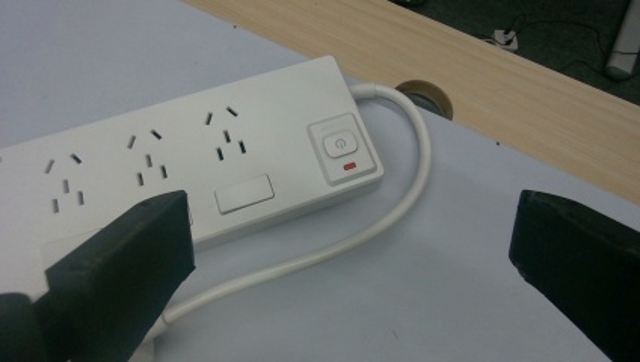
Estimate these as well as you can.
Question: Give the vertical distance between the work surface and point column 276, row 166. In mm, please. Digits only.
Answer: 24

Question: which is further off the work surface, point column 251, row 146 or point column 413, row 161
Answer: point column 251, row 146

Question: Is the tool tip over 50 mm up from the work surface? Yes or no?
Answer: yes

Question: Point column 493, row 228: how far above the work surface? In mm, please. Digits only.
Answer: 0

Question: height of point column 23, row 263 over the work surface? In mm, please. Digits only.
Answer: 23

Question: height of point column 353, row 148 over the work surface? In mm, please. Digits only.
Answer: 27

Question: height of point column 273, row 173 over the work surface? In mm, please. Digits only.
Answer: 23

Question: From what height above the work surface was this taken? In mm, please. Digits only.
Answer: 191

